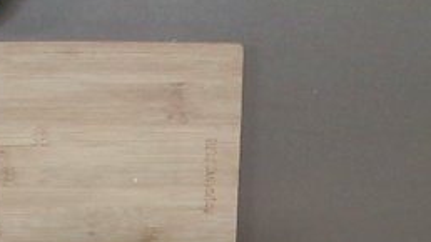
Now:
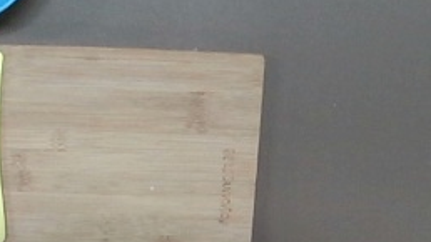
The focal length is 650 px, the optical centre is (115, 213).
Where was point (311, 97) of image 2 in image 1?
[292, 84]
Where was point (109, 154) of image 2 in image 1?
[92, 147]
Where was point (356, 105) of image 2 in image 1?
[337, 91]
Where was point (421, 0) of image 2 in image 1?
out of view
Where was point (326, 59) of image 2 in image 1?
[305, 45]
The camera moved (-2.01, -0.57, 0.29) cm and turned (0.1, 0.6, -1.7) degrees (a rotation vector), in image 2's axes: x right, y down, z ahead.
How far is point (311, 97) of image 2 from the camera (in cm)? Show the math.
Match in image 1: (292, 84)
Lens distortion: small
With the camera's turn undone = (292, 84) rotated by (-0.1, -0.6, 1.7) degrees = (288, 91)
Parallax in x = 288 − 311 = -23 px
Pixels from centre = 288 − 115 = 173 px
Depth = (focal length × move right − pixels from centre × move ahead) / parallax = (650 × (-2.01) − 173 × 0.29) / (-23) = (-1306.5 − 50.17) / (-23) = -1356.67 / (-23) = 59.0 cm
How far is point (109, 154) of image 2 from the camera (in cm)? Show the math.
Match in image 1: (92, 147)
Lens distortion: small
With the camera's turn undone = (92, 147) rotated by (-0.1, -0.6, 1.7) degrees = (87, 147)
Parallax in x = 87 − 109 = -22 px
Pixels from centre = 87 − 115 = -28 px
Depth = (focal length × move right − pixels from centre × move ahead) / parallax = (650 × (-2.01) − (-28) × 0.29) / (-22) = (-1306.5 − (-8.12)) / (-22) = -1298.38 / (-22) = 59.0 cm
